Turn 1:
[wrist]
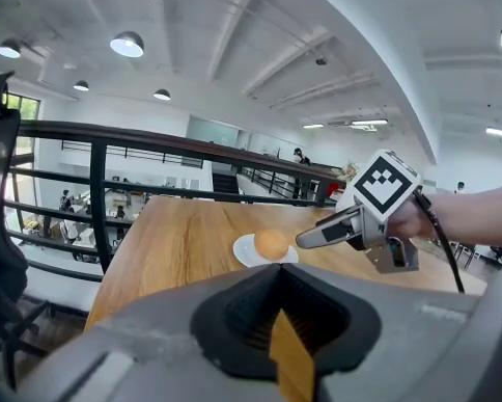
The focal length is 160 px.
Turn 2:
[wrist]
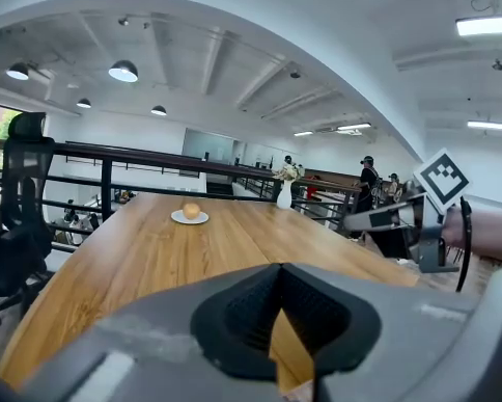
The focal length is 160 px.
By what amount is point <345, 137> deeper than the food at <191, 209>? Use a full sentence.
Point <345, 137> sits deeper in the scene than the food at <191, 209>, by 418 cm.
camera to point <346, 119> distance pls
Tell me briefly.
In camera coordinates, point <346, 119> has a depth of 410 cm.
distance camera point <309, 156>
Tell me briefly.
The z-distance from the camera to point <309, 156> is 588 cm.
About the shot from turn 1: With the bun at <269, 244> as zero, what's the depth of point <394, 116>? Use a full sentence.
The distance from the camera to point <394, 116> minus the distance to the bun at <269, 244> comes out to 266 cm.
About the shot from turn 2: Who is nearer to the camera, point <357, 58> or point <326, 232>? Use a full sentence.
Of the two, point <357, 58> and point <326, 232>, the one nearest the camera is point <326, 232>.
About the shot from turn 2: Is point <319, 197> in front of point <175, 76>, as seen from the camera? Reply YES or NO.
YES
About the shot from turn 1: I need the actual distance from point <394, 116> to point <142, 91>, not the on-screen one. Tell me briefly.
Going straight from point <394, 116> to point <142, 91> covers 848 cm.
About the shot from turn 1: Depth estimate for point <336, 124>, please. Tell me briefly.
Measured from the camera, point <336, 124> is 440 cm away.
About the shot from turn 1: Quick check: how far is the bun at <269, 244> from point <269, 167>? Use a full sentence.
distance from the bun at <269, 244> to point <269, 167> is roughly 54 cm
